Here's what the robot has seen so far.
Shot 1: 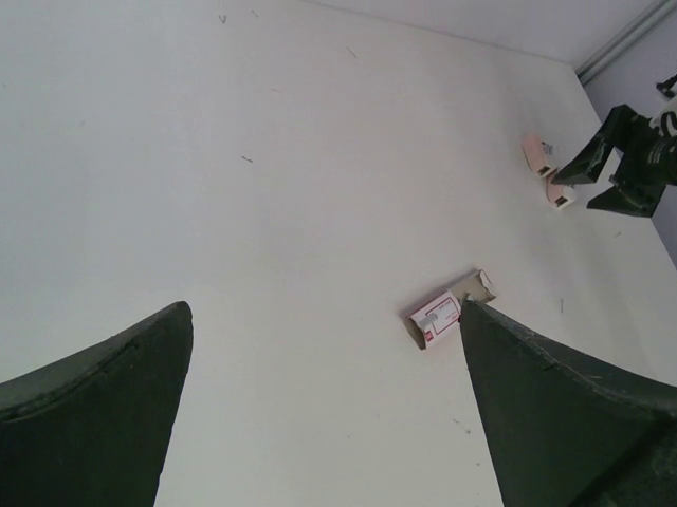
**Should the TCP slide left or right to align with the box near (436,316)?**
right

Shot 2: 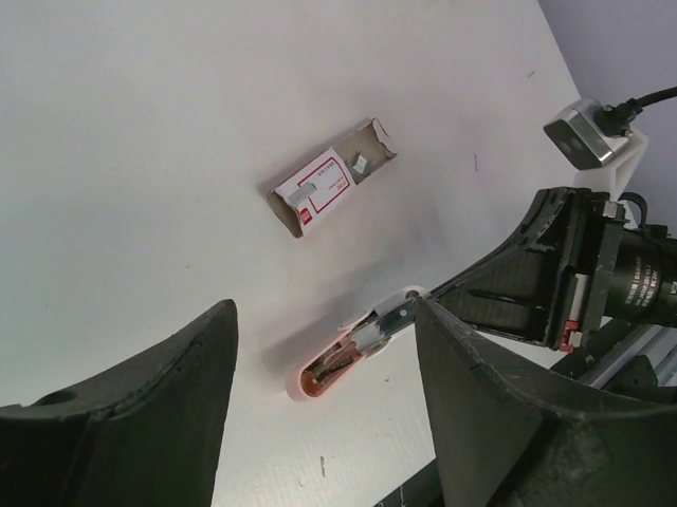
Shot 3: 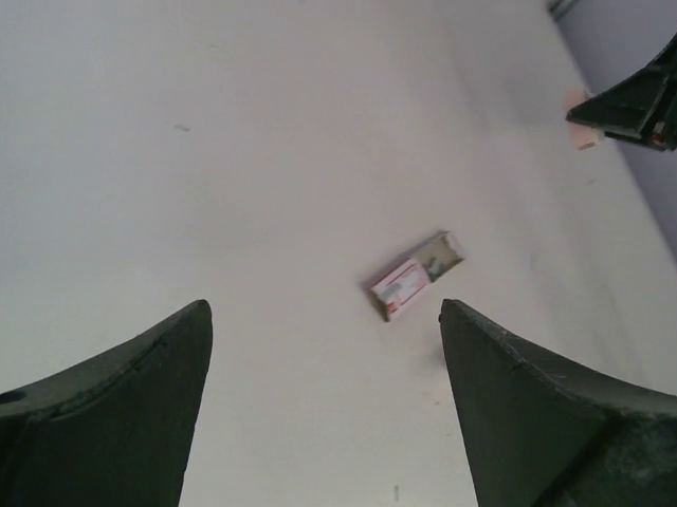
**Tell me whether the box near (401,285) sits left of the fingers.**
Nope

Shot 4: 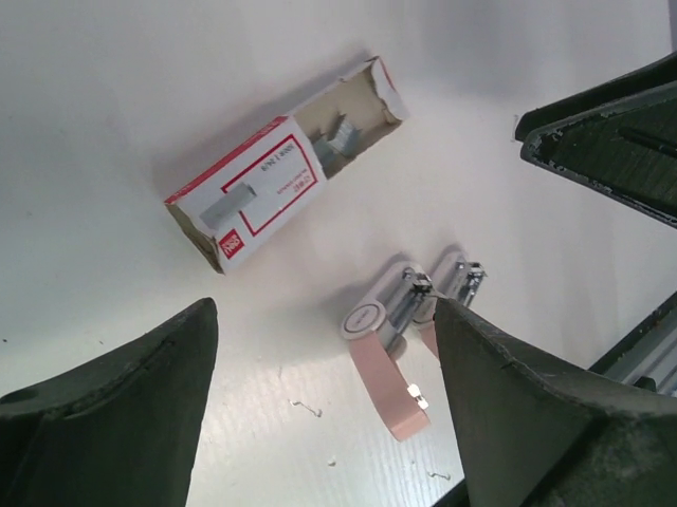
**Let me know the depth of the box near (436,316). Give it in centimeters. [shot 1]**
48.4

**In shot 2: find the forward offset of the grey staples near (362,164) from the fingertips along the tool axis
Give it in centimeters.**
21.7

